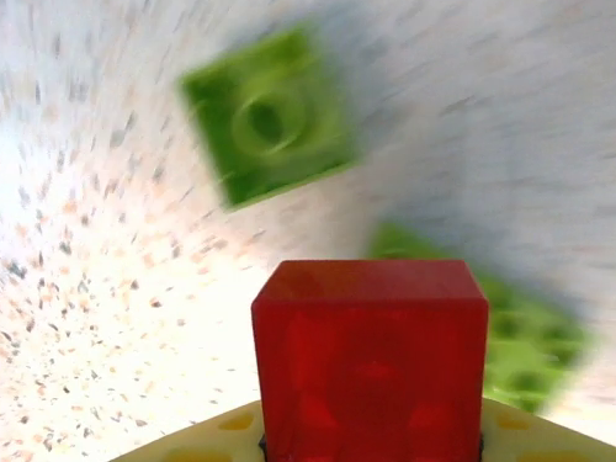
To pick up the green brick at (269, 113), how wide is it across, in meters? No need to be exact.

0.03 m

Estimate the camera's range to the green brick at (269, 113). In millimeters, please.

106 mm

